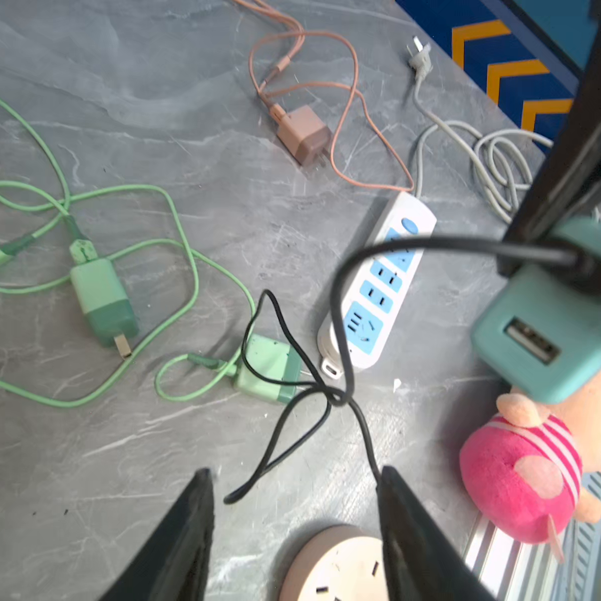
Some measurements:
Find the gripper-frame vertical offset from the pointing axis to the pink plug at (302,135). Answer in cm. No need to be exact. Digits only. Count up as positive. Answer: 7
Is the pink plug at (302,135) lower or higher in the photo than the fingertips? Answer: higher
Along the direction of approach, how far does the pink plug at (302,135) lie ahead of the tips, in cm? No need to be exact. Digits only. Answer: 31
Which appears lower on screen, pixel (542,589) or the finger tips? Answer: pixel (542,589)
